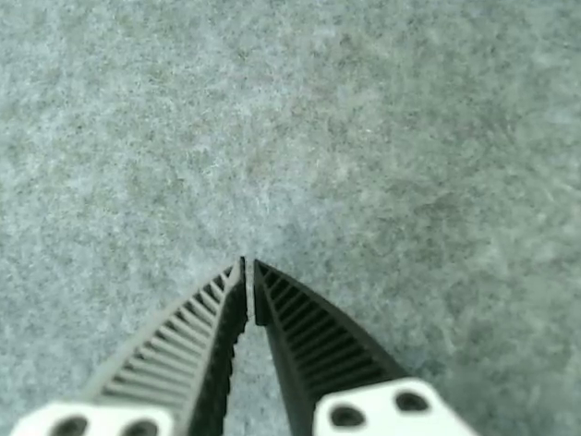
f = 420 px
Question: Range to the spot at (420, 208) in inches?
Answer: ~5.9 inches

Question: What is the depth value of the spot at (408, 417) in inches?
Answer: ~2.8 inches

Question: How much distance separates the camera from the spot at (127, 375) in inches?
Answer: ~3.3 inches

Question: Depth check: which is nearer the camera, the spot at (569, 401) or the spot at (381, 417)?
Answer: The spot at (381, 417)

Question: how far is the spot at (569, 401) from the spot at (420, 208) in real life
Give it in inches.
Answer: ~3.1 inches

Question: From where the camera stands, is the spot at (108, 296) or the spot at (154, 377) closer?
Answer: The spot at (154, 377)

